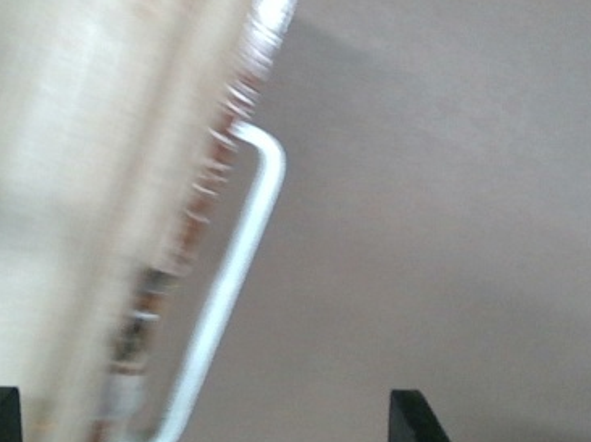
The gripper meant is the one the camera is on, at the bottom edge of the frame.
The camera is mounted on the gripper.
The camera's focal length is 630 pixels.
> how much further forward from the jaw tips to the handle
27.2 cm
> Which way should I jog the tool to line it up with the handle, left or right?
right
